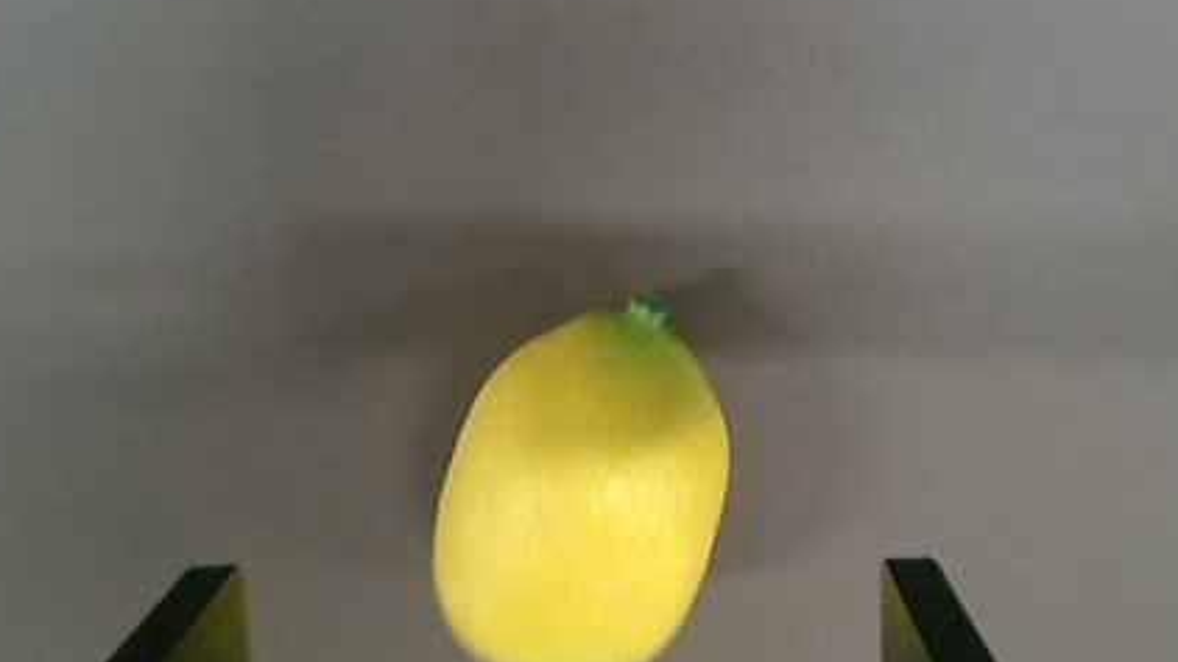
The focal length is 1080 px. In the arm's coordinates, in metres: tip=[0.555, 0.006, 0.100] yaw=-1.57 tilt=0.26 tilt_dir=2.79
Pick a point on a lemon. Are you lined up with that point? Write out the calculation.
Lemon: pixel (590, 459)
Going straight down, the gripper lands at: (617, 326)
Error right in the picture: about -0.003 m
Error up in the picture: about -0.018 m
Picture right, in the arm's axes = (cos(yaw), sin(yaw)) = (cos(-1.57), sin(-1.57)) = (0.001, -1.000)
Picture up, in the arm's axes = (-sin(yaw), cos(yaw)) = (1.000, 0.001)
Move = error right * picture right + error up * picture up = -0.003 * (0.001, -1.000) + (-0.018) * (1.000, 0.001) = (-0.018, 0.003) m
New position = tip + move = (0.555, 0.006) + (-0.018, 0.003) = (0.537, 0.009) m
Distance to move = sqrt((-0.018)^2 + 0.003^2) = 0.018 m
Lined up (within 0.02 m)? 0.018 < 0.02, so yes
